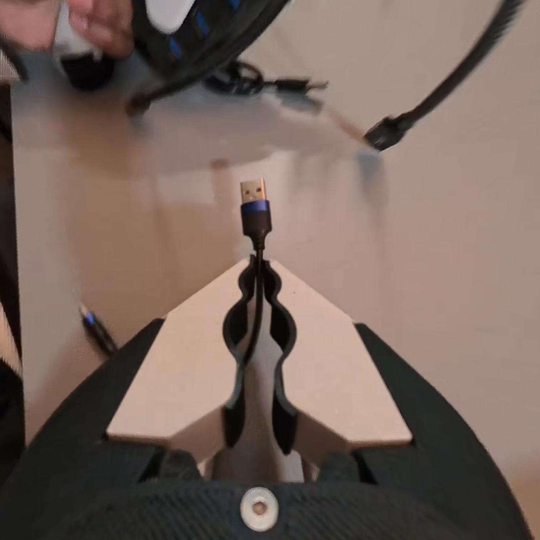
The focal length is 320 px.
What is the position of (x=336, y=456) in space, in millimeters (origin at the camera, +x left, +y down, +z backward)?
(-12, 35, -58)

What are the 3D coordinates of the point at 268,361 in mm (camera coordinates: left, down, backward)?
(2, 50, -167)

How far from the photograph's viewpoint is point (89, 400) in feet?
0.224

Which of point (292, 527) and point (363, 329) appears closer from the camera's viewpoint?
point (292, 527)

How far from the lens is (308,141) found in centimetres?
22.7

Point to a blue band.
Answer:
(254, 204)

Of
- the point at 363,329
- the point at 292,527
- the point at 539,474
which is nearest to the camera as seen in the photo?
the point at 292,527

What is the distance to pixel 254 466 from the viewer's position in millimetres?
147

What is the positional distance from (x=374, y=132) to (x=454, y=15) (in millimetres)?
180

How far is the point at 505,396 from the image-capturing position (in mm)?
164

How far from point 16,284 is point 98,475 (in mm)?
278

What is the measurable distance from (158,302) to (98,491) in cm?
13.1

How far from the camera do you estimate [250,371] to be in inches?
6.48

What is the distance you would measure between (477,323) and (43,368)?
0.236 metres

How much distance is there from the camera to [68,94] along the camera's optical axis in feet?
0.775

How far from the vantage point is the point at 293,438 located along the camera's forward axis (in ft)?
0.237

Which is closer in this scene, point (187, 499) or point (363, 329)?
point (187, 499)

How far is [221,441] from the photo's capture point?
0.070m
